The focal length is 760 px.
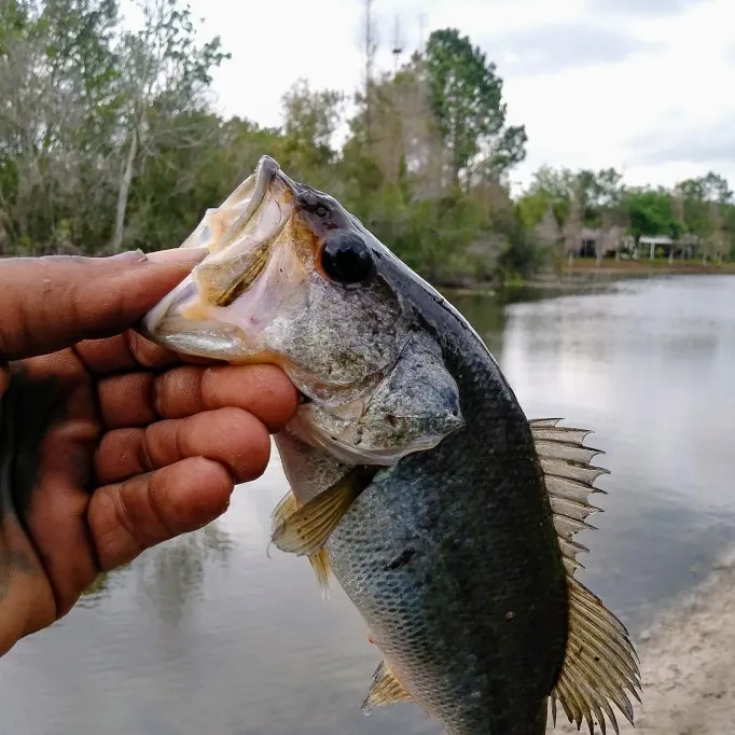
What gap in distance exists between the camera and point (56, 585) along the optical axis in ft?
6.65

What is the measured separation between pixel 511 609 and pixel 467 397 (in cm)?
59

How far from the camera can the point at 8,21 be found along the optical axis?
1920cm

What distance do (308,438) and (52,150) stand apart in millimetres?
20797

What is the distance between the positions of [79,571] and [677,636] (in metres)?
4.18

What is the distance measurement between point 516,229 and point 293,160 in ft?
67.9

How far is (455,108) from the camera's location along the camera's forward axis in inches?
2403

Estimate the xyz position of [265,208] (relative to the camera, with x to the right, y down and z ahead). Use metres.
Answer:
(-0.22, -0.35, 1.65)

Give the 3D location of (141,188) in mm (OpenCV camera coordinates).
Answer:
(-6582, -5231, 22062)

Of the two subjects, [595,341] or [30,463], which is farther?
[595,341]

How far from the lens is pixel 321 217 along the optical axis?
169 cm

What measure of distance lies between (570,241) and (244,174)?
5981cm

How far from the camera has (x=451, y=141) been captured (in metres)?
60.0

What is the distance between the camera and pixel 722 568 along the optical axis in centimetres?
600

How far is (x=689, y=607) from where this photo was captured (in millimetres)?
5355

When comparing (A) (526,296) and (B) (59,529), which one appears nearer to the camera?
(B) (59,529)

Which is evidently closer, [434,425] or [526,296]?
[434,425]

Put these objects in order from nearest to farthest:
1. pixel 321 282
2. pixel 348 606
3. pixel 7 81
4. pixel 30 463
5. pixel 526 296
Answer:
pixel 321 282
pixel 30 463
pixel 348 606
pixel 7 81
pixel 526 296

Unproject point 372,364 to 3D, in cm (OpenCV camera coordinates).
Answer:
(1, -1, 169)

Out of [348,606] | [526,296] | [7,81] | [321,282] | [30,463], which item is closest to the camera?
[321,282]

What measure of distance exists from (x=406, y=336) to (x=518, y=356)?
13854 mm

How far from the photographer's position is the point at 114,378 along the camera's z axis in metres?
2.03

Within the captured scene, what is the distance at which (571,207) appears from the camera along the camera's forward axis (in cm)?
7969
